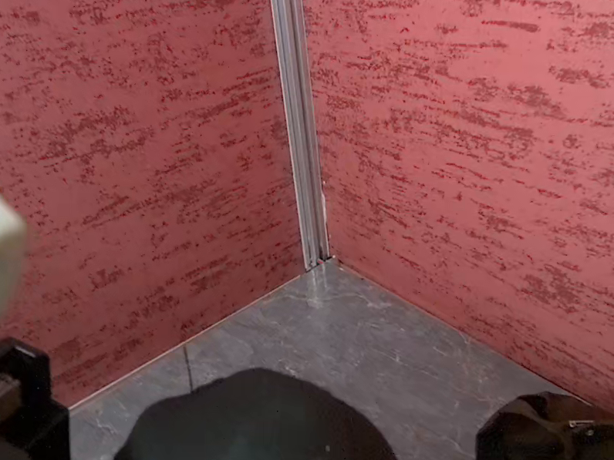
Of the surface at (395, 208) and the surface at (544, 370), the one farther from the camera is the surface at (395, 208).
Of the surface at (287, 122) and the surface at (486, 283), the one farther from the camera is the surface at (287, 122).
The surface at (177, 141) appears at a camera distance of 73.4cm.
